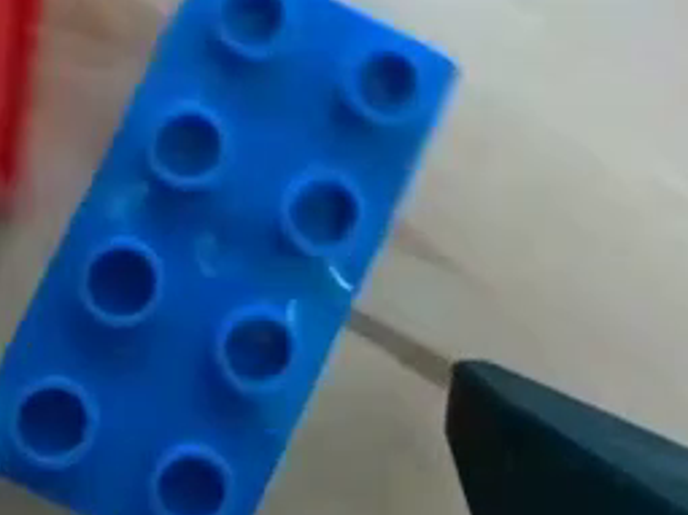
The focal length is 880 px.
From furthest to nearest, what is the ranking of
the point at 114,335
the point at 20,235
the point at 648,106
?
the point at 648,106, the point at 20,235, the point at 114,335

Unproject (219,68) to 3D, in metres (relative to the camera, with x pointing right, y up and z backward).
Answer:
(-0.013, 0.019, -0.088)

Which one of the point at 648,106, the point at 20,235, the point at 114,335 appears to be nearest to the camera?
the point at 114,335

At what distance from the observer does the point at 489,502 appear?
0.109 meters

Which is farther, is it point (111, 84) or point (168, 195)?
point (111, 84)

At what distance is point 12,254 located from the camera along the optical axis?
107 mm

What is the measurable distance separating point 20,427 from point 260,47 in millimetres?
44

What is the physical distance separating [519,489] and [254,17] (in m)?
0.059

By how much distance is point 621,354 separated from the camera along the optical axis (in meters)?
0.128

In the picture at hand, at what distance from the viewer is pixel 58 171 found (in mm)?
109

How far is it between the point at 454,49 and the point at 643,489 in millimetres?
65

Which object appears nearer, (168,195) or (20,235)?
(168,195)

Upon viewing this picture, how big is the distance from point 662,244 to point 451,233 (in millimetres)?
29

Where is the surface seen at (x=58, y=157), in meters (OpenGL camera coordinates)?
(-0.037, 0.013, -0.110)

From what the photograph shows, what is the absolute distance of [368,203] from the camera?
9.0 centimetres

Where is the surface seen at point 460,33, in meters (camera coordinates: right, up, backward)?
(0.015, 0.031, -0.126)

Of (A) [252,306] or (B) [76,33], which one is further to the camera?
(B) [76,33]

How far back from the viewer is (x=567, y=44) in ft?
0.426

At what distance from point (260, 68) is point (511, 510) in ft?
0.186

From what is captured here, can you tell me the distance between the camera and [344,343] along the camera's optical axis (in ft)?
0.386

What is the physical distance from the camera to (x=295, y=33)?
0.089 meters

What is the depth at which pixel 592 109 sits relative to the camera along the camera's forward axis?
0.426 ft
